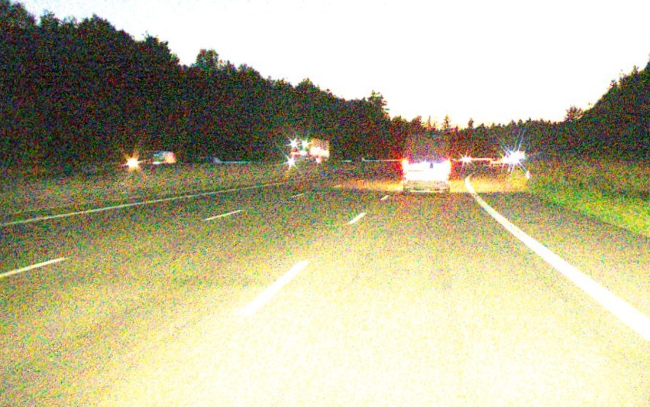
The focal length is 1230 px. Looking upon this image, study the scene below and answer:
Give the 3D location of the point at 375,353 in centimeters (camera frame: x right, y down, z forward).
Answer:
(41, 114, 995)

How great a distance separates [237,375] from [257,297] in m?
5.06

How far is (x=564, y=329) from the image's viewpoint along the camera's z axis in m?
11.4

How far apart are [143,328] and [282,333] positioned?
4.38 feet

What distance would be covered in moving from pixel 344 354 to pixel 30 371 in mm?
2393

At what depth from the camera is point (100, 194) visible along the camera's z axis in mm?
39699

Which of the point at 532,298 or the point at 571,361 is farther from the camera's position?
the point at 532,298

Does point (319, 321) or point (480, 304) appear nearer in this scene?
point (319, 321)

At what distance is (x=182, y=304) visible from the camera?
13.3m

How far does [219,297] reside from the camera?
45.7ft

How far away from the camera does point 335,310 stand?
12.8 metres

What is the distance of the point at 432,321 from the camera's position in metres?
12.0

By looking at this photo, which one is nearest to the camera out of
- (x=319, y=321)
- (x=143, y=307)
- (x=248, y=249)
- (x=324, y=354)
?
(x=324, y=354)

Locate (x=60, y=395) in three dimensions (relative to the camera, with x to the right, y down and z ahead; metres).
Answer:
(-1.70, 1.18, 8.26)

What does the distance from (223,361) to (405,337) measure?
1915 millimetres

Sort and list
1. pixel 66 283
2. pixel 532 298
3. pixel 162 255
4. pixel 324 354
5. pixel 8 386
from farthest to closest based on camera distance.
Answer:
pixel 162 255, pixel 66 283, pixel 532 298, pixel 324 354, pixel 8 386

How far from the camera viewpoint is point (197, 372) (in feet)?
29.6

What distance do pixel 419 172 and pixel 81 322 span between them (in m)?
39.5

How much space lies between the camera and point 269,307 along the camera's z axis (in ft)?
42.7

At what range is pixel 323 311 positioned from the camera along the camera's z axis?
12.7m

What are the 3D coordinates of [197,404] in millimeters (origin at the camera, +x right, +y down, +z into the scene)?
(-786, 1191, 7862)

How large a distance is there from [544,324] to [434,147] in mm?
39314

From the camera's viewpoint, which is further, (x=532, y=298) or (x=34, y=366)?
(x=532, y=298)
